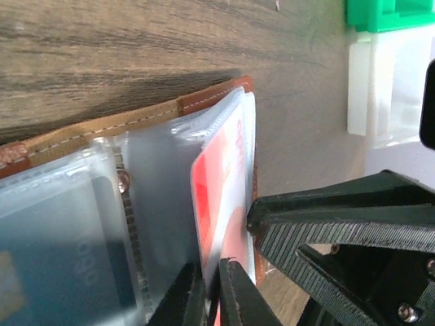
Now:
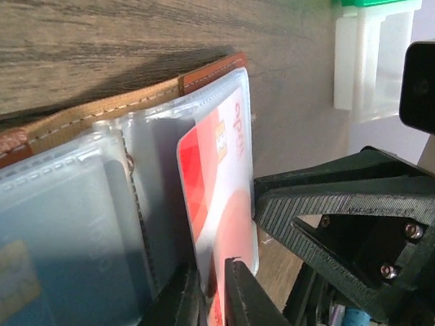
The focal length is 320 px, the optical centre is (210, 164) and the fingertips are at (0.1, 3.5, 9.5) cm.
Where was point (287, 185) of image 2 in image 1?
[292, 209]
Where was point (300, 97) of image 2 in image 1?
[309, 122]
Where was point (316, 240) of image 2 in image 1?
[324, 272]
